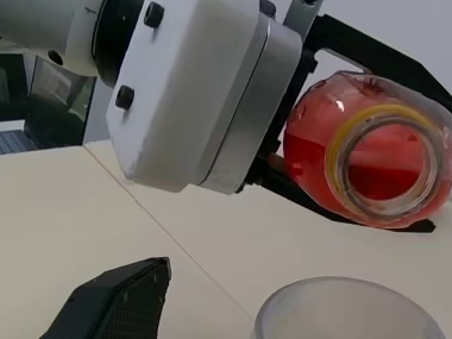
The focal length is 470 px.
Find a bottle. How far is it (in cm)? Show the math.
Position in the image: (372, 180)
Endpoints: (292, 115), (451, 186)
Size in pixels = sqrt((451 - 292)**2 + (186 - 115)**2) = 174 px
Actual size ~ 5.5 cm
Depth = focal length * actual size / size in pixels = 470 * 5.5 / 174 = 14.9 cm
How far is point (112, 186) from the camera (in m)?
0.574
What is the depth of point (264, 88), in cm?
11.4
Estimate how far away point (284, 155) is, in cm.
15.5
